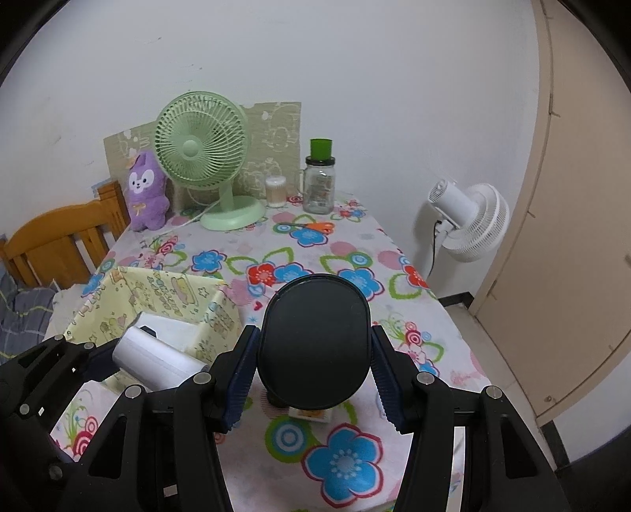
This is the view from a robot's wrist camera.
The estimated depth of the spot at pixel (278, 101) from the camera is 52.3 centimetres.
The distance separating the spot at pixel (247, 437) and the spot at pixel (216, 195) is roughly 63.0 centimetres.
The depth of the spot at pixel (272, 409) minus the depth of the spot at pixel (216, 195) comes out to -41.2 centimetres.
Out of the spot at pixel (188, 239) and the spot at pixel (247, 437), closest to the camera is the spot at pixel (247, 437).
